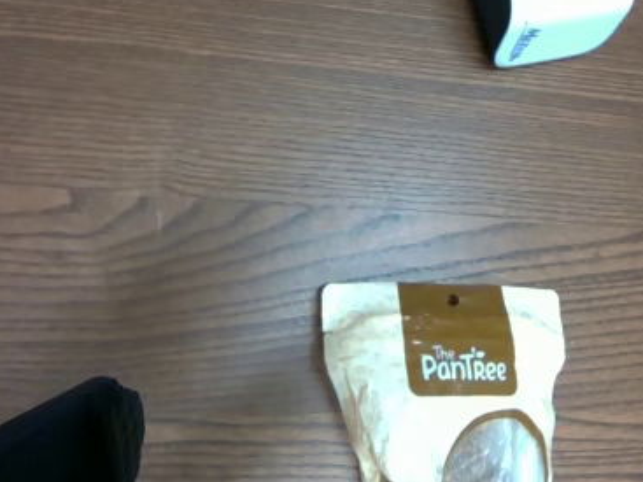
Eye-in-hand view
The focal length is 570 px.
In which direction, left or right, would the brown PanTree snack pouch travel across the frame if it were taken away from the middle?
right
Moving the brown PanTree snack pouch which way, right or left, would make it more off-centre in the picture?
right
